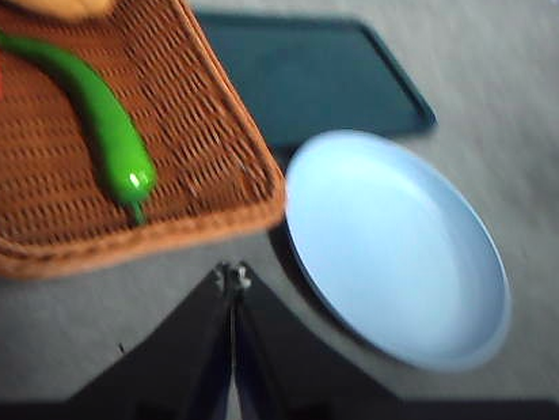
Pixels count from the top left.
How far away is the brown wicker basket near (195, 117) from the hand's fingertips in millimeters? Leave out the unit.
314
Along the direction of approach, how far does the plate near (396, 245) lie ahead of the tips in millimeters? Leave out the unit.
330
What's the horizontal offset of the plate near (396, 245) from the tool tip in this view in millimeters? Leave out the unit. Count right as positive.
+129
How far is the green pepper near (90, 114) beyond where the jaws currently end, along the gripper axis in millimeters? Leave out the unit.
271
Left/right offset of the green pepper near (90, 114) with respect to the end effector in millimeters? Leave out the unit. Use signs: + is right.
-92
